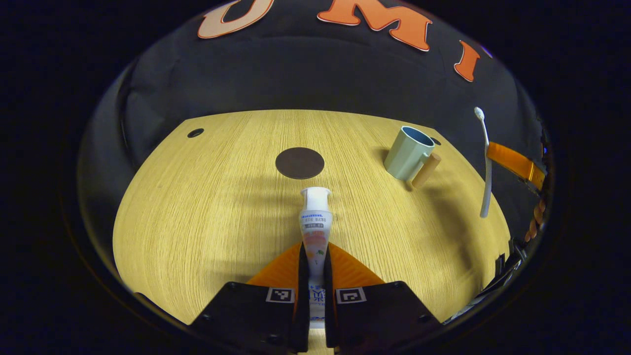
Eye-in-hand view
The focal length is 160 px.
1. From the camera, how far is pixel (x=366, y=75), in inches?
15.4 in, roughly.
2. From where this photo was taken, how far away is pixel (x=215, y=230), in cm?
17.5 cm from the camera.
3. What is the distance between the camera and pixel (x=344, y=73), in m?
Somewhere near 0.392 m.
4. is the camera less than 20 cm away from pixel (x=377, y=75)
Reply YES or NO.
NO
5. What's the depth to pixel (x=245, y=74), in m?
The camera is 0.376 m from pixel (x=245, y=74).
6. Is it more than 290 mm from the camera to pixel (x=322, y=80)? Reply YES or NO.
YES
